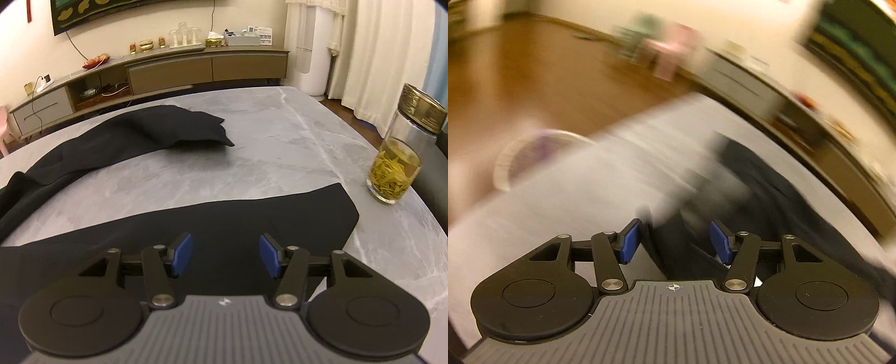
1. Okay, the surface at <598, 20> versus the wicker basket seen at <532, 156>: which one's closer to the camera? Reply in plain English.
Of the two, the surface at <598, 20> and the wicker basket seen at <532, 156>, the one nearest the camera is the wicker basket seen at <532, 156>.
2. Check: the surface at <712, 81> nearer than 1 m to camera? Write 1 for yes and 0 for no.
0
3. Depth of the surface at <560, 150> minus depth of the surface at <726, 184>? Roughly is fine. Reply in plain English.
Taking the surface at <726, 184> as the reference, the surface at <560, 150> is farther away by 0.2 m.
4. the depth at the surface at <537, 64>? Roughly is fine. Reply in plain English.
The camera sees the surface at <537, 64> at a depth of 1.3 m.
